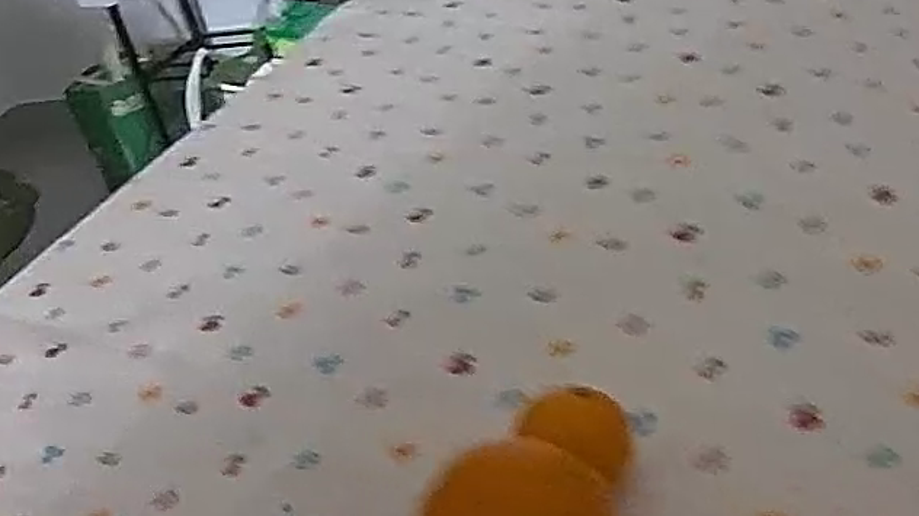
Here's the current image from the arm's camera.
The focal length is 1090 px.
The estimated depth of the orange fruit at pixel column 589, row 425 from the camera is 22 cm.
